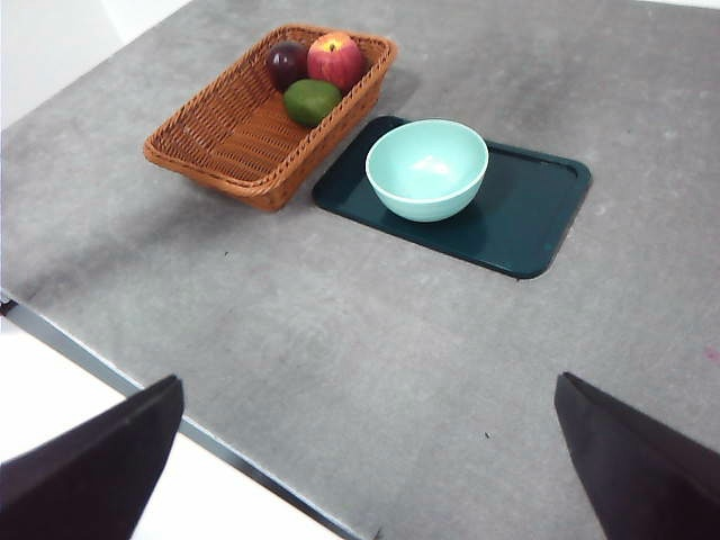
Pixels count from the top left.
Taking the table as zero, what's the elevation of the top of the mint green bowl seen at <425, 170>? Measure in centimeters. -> Roughly 6.1 cm.
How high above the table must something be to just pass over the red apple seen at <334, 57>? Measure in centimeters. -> Roughly 8.1 cm.
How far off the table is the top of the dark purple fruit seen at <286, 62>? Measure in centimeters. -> Roughly 7.3 cm.
